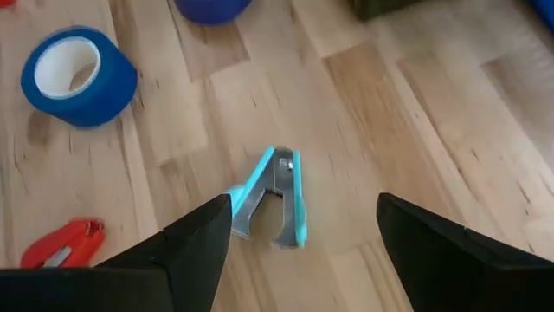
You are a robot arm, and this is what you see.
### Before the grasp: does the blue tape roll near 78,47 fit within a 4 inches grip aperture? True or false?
true

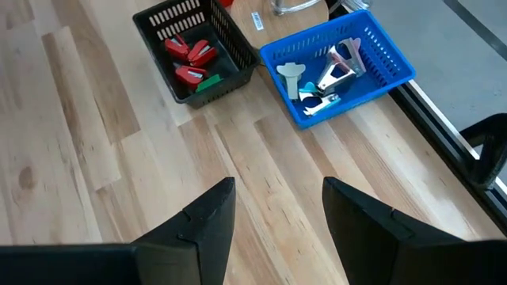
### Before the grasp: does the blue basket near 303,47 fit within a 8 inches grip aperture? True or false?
true

